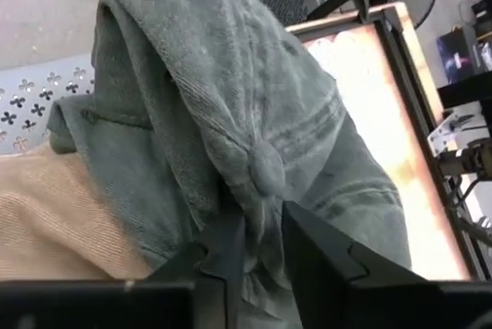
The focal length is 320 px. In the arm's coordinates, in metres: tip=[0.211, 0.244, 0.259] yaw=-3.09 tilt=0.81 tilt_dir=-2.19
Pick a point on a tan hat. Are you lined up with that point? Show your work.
Tan hat: pixel (6, 221)
Where the gripper would land if it went straight down: (261, 211)
Offset right in the picture ≈ -0.075 m
Offset up in the picture ≈ -0.002 m
Picture right, in the arm's axes = (cos(yaw), sin(yaw)) = (cos(-3.09), sin(-3.09)) = (-0.999, -0.052)
Picture up, in the arm's axes = (-sin(yaw), cos(yaw)) = (0.052, -0.999)
Move = offset right × picture right + offset up × picture up = -0.075 × (-0.999, -0.052) + (-0.002) × (0.052, -0.999) = (0.075, 0.006) m
Goal = tip + move = (0.211, 0.244) + (0.075, 0.006) = (0.286, 0.250) m
Distance to move = √(0.075² + 0.006²) = 0.075 m
Lined up (within 0.02 m)? 0.075 ≥ 0.02, so no
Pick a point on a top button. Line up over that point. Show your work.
Top button: pixel (265, 168)
Where the gripper would land if it went straight down: (261, 211)
Offset right in the picture ≈ -0.004 m
Offset up in the picture ≈ 0.013 m
Picture right, in the arm's axes = (cos(yaw), sin(yaw)) = (cos(-3.09), sin(-3.09)) = (-0.999, -0.052)
Picture up, in the arm's axes = (-sin(yaw), cos(yaw)) = (0.052, -0.999)
Move = offset right × picture right + offset up × picture up = -0.004 × (-0.999, -0.052) + 0.013 × (0.052, -0.999) = (0.005, -0.013) m
Goal = tip + move = (0.211, 0.244) + (0.005, -0.013) = (0.216, 0.231) m
Distance to move = √(0.005² + (-0.013)²) = 0.014 m
Lined up before the move (within 0.02 m)? 0.014 < 0.02, so yes
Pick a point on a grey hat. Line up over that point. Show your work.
Grey hat: pixel (240, 104)
Where the gripper would land if it went straight down: (261, 211)
Offset right in the picture ≈ -0.013 m
Offset up in the picture ≈ 0.035 m
Picture right, in the arm's axes = (cos(yaw), sin(yaw)) = (cos(-3.09), sin(-3.09)) = (-0.999, -0.052)
Picture up, in the arm's axes = (-sin(yaw), cos(yaw)) = (0.052, -0.999)
Move = offset right × picture right + offset up × picture up = -0.013 × (-0.999, -0.052) + 0.035 × (0.052, -0.999) = (0.015, -0.034) m
Goal = tip + move = (0.211, 0.244) + (0.015, -0.034) = (0.226, 0.210) m
Distance to move = √(0.015² + (-0.034)²) = 0.037 m
Lined up before the move (within 0.02 m)? 0.037 ≥ 0.02, so no
